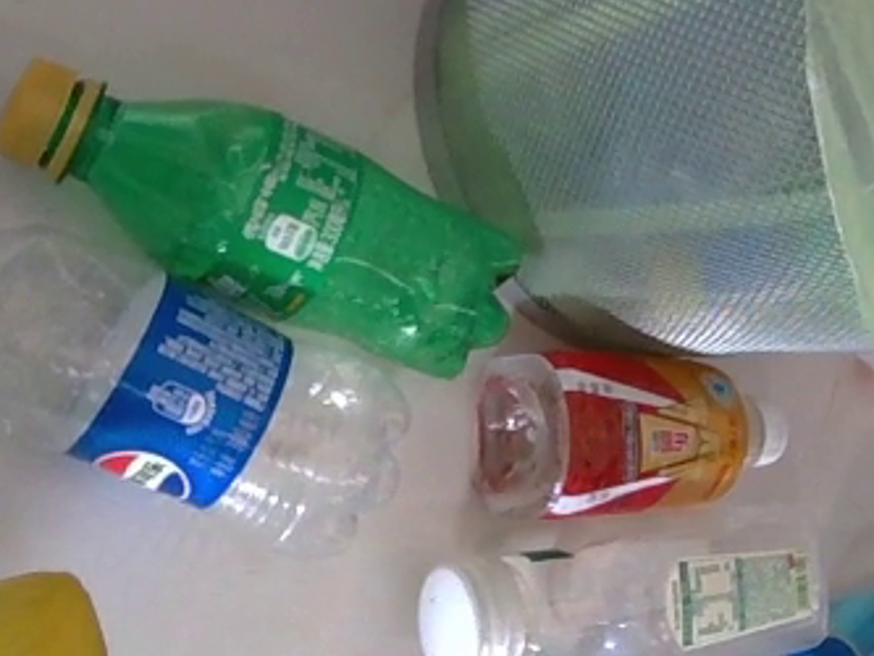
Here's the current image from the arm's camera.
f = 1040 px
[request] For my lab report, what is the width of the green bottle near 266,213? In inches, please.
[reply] 2.1
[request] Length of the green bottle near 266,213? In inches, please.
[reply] 6.3
